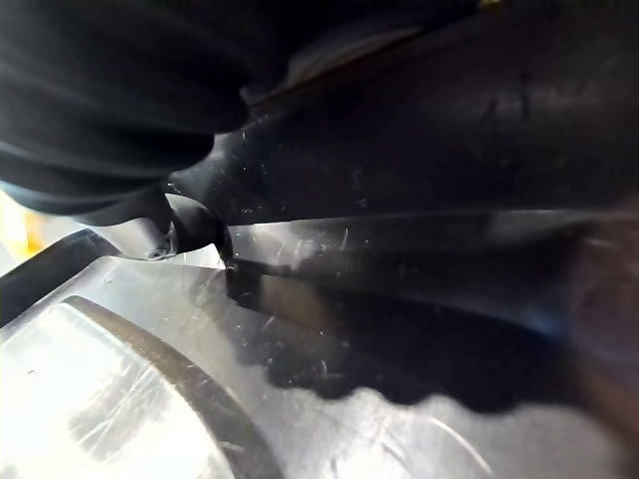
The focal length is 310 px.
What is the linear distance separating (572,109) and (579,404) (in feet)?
0.242

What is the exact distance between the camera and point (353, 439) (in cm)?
7.8

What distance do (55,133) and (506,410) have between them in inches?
4.57

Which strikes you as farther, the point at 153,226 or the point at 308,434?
the point at 153,226

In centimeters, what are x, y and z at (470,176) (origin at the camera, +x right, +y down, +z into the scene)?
(5.7, -2.7, 10.8)

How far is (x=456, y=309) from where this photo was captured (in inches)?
3.94

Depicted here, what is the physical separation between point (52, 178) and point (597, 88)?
0.136 meters

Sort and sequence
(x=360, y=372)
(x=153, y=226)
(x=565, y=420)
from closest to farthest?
(x=565, y=420) → (x=360, y=372) → (x=153, y=226)

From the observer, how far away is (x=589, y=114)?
0.082 meters

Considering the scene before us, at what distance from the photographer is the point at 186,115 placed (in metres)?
0.076

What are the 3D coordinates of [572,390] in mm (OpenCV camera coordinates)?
(60, 30, 70)

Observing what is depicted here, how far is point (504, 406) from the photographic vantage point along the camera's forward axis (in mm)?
72

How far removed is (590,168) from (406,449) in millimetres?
91

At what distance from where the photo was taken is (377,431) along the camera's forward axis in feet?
0.255

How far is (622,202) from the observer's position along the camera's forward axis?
8.9 centimetres

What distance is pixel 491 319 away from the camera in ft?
0.307

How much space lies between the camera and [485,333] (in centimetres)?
9.0

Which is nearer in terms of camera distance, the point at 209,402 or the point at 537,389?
the point at 537,389

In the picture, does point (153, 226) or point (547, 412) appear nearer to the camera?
point (547, 412)

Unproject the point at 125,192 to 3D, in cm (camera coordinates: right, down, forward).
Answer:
(-5.0, -1.7, 8.8)

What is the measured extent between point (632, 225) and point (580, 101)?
3.7cm

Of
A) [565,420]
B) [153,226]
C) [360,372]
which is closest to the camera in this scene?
[565,420]

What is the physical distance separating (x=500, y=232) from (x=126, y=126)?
11.3 cm
